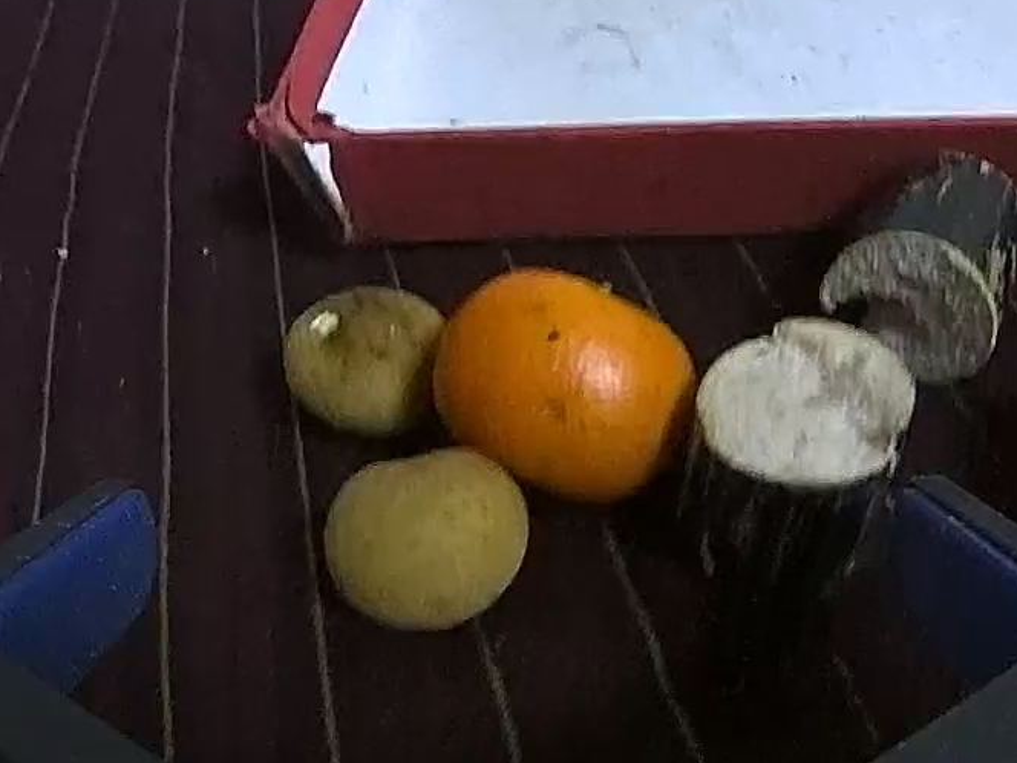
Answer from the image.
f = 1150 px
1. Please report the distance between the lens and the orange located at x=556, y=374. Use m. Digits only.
0.168
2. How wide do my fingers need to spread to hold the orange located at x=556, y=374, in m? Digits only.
0.040
